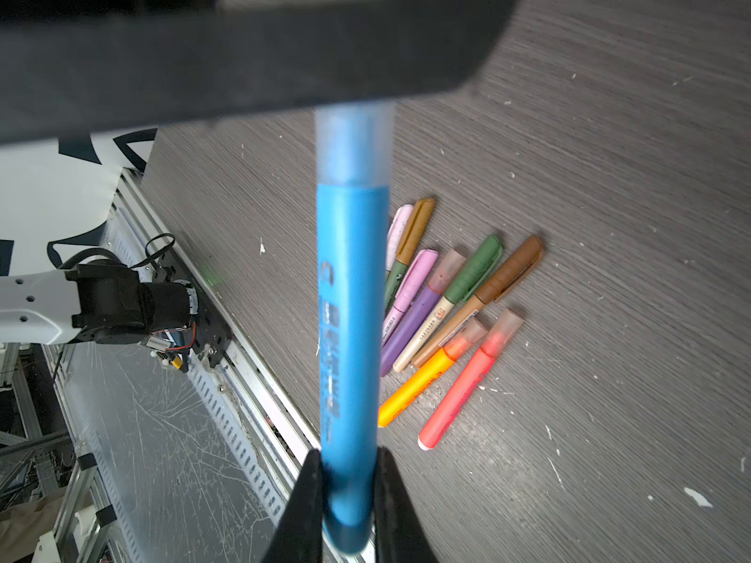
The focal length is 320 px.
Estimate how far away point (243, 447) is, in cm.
41.4
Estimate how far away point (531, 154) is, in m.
0.241
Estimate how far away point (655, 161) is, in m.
0.202
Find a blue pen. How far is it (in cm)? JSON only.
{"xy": [346, 302], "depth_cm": 6.4}
